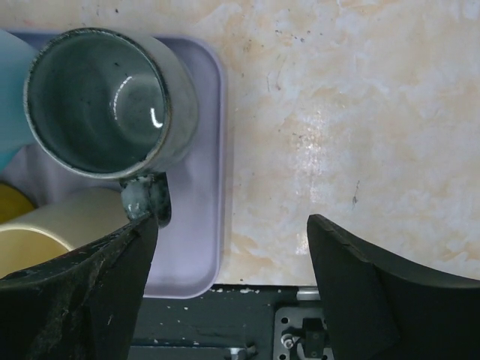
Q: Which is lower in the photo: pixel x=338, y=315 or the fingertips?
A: pixel x=338, y=315
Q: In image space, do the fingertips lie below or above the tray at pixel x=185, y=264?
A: above
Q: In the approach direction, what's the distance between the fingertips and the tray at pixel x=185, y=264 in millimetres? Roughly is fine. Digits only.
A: 35
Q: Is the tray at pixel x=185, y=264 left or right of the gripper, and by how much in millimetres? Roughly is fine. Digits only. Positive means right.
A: -46
